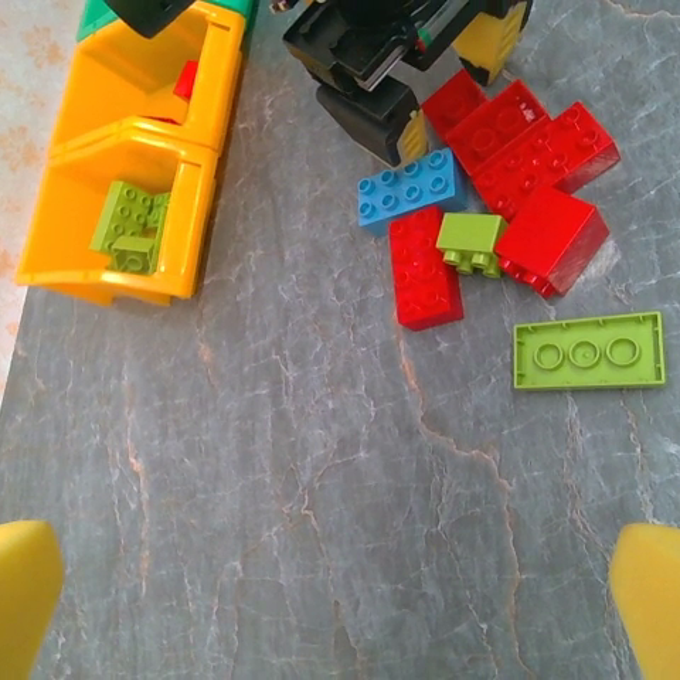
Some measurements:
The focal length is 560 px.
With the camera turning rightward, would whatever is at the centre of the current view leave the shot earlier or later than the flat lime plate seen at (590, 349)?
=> earlier
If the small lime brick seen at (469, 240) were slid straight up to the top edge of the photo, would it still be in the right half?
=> yes
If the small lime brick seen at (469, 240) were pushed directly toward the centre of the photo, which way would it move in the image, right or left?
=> left
